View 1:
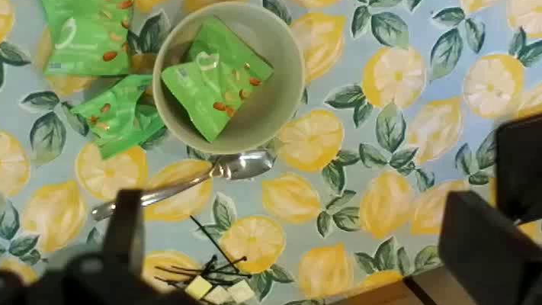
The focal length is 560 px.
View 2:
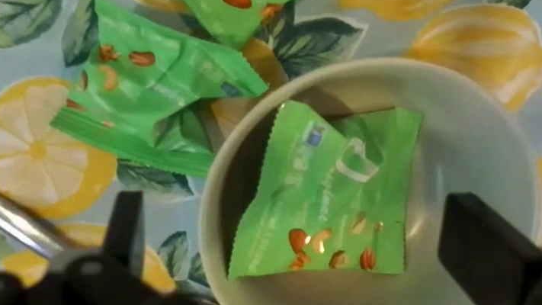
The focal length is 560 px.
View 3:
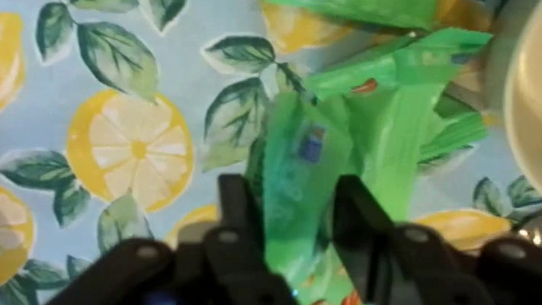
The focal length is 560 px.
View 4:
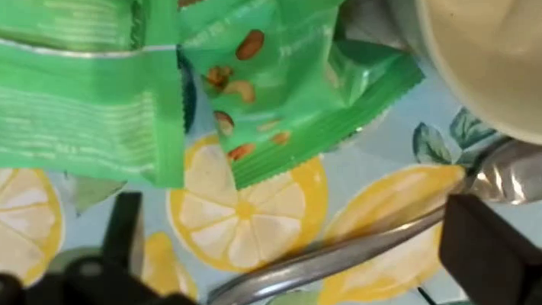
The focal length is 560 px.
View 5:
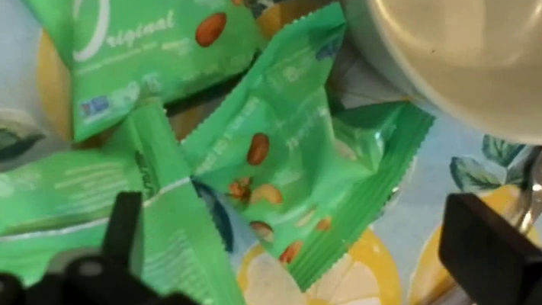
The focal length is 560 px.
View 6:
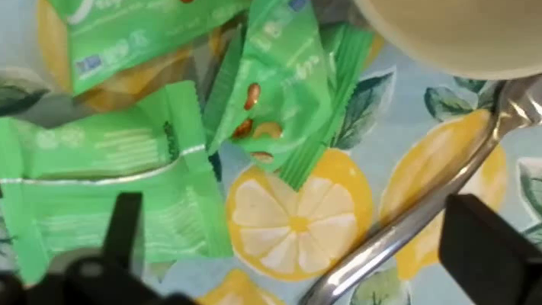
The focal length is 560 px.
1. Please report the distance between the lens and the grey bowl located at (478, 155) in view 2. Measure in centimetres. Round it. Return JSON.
{"result_cm": 28}
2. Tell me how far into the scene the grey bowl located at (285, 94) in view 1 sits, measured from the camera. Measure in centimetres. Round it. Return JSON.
{"result_cm": 56}
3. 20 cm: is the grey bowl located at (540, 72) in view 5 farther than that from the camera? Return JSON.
{"result": true}
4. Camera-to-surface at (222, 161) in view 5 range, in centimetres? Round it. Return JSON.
{"result_cm": 22}
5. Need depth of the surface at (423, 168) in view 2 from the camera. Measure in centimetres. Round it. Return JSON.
{"result_cm": 31}
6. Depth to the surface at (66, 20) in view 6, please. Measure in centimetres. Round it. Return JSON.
{"result_cm": 22}
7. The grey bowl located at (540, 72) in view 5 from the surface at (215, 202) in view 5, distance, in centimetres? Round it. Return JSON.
{"result_cm": 15}
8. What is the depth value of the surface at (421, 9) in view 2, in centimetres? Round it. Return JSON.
{"result_cm": 29}
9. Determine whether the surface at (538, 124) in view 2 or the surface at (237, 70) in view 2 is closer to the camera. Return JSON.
{"result": "surface at (237, 70) in view 2"}
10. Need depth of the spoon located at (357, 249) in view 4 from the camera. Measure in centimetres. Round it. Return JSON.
{"result_cm": 28}
